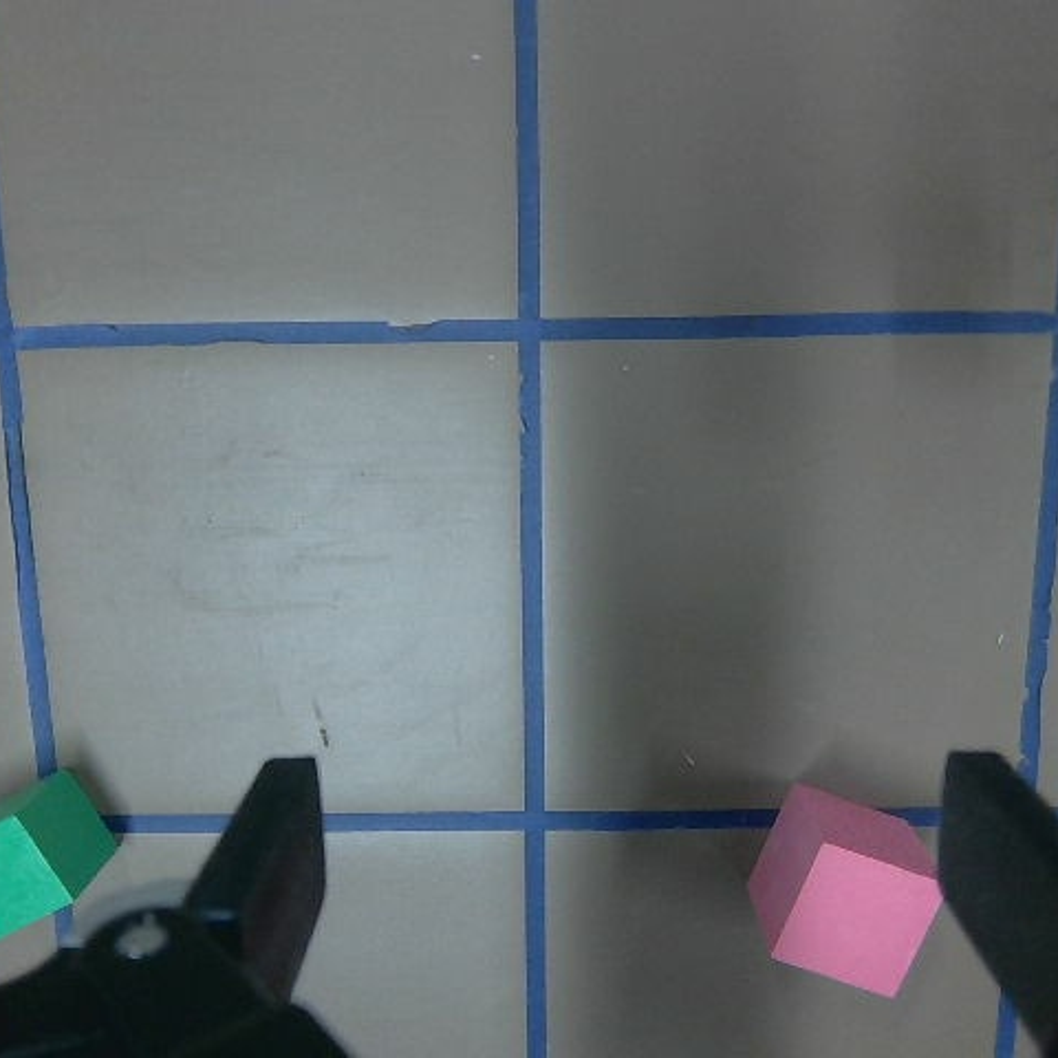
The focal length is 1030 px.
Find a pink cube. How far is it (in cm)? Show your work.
Location: (843, 891)
Edge pixels: (759, 860), (931, 921)
Size in pixels = sqrt((931 - 759)^2 + (921 - 860)^2) = 182 px
Physical size ≈ 8.1 cm
Depth = focal length * physical size / size in pixels = 1030 * 8.1 / 182 = 45.8 cm
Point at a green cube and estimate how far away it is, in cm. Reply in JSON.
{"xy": [36, 847], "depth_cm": 45.2}
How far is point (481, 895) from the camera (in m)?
0.507
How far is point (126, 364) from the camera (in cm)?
46.0
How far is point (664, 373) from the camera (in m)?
0.458
